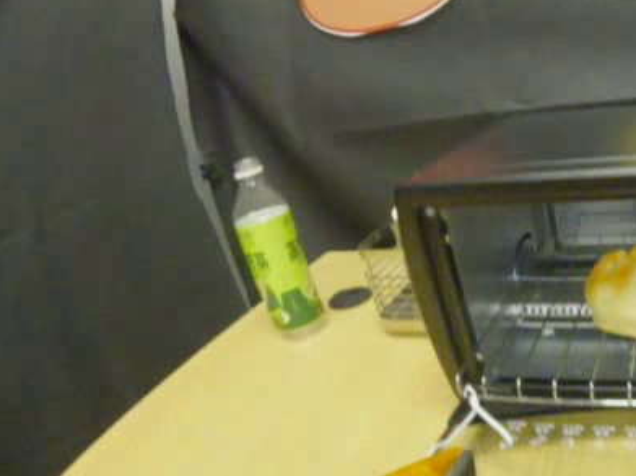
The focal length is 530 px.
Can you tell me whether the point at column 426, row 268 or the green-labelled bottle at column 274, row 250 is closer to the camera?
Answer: The point at column 426, row 268
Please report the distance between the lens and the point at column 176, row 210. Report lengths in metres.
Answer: 0.924 metres
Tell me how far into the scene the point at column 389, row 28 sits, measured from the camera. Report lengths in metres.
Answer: 0.699 metres
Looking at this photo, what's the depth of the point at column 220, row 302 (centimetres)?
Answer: 97.6 centimetres
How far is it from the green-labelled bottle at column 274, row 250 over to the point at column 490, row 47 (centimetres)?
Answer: 39.2 centimetres
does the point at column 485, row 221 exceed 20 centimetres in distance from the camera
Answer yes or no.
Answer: Yes
